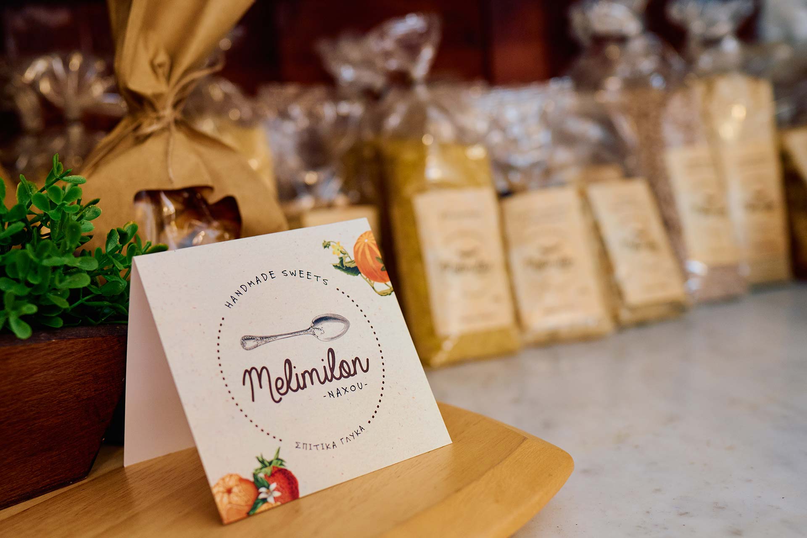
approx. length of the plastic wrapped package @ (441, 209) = 9.5 inches.
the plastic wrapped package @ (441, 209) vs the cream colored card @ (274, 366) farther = The plastic wrapped package.
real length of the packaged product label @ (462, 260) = 3.9 inches.
